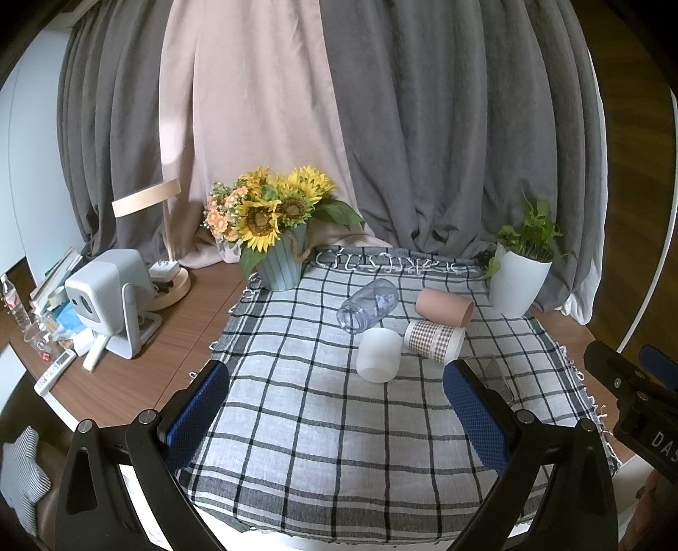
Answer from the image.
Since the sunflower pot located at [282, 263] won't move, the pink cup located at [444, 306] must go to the left in the image to meet it.
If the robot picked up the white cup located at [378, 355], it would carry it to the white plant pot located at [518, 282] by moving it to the right in the frame.
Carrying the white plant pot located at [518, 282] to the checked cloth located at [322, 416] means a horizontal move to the left in the frame.
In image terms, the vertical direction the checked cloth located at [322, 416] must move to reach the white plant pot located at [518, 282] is up.
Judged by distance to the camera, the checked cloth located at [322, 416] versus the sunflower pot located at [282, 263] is closer.
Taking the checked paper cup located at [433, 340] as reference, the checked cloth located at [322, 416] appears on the left side in the photo.
